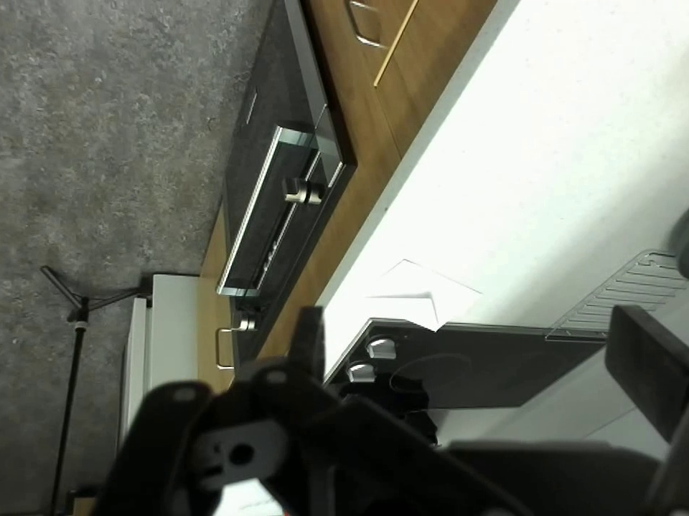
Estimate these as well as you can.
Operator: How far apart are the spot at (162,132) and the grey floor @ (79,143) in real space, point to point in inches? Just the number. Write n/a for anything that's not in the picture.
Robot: 7.4
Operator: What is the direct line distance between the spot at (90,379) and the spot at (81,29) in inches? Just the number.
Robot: 52.7
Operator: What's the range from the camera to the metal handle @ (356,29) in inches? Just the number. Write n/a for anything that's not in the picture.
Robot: 27.1
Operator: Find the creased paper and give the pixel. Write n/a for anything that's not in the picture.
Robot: (427,297)
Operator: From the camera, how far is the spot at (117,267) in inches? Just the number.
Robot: 62.9
